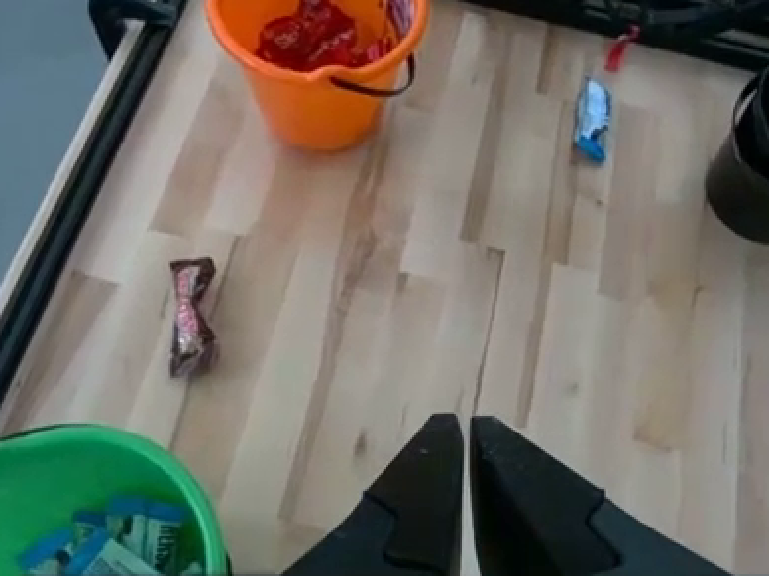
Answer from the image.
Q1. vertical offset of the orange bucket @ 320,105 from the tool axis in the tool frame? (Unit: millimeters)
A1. 50 mm up

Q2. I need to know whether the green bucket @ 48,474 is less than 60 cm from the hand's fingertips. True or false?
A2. true

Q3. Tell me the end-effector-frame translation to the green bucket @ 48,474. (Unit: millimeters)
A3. 226 mm to the left, 156 mm down and 232 mm forward

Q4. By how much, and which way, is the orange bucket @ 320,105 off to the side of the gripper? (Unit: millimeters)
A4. 80 mm to the left

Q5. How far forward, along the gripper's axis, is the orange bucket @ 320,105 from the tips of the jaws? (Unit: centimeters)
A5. around 43.2 cm

